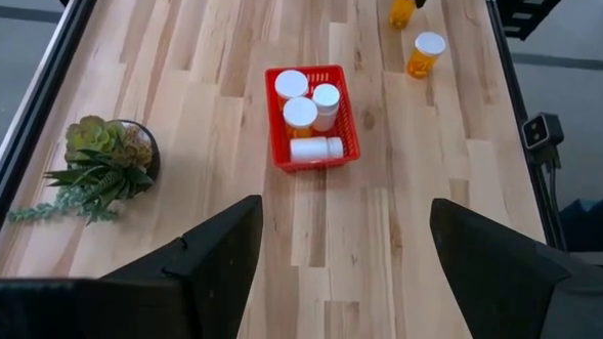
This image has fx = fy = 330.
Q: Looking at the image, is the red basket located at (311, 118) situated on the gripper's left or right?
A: left
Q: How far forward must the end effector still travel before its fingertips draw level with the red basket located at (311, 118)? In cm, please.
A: approx. 32.8cm
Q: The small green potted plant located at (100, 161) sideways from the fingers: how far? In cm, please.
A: left: 24.5cm
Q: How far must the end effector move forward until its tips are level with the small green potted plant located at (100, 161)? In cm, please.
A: approx. 23.0cm
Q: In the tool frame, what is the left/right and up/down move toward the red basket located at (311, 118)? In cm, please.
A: left: 2.4cm / down: 4.4cm
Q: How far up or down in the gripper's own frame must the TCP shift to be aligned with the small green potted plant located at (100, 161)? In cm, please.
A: down: 6.7cm
